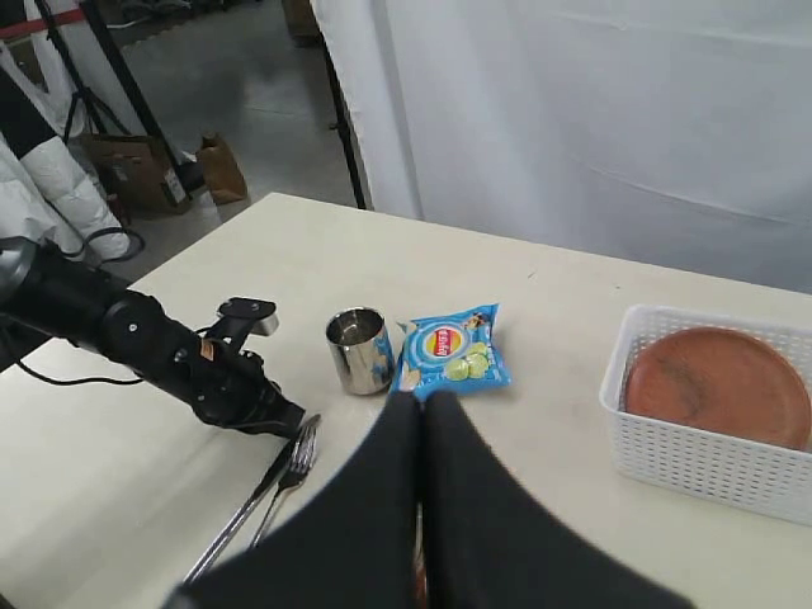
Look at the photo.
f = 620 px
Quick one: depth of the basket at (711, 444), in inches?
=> 19.2 inches
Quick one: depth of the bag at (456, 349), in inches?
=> 26.8 inches
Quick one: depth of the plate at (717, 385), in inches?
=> 22.3 inches
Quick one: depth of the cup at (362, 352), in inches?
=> 26.3 inches
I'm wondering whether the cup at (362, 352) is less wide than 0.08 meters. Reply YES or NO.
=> YES
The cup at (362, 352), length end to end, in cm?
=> 10.0 centimeters
